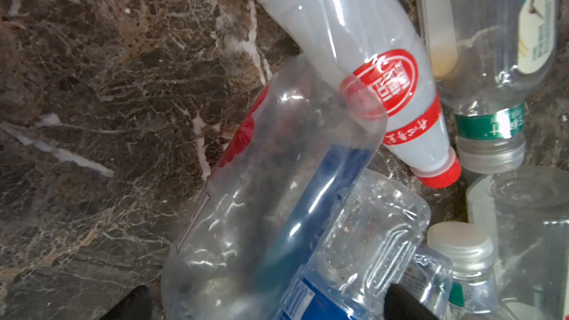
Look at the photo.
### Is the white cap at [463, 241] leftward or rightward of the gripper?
Right.

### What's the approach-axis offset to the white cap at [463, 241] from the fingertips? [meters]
0.073 m.

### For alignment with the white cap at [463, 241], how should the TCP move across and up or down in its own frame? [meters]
Right: 0.146 m and down: 0.043 m.

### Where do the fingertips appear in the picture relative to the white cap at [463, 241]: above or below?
Below.

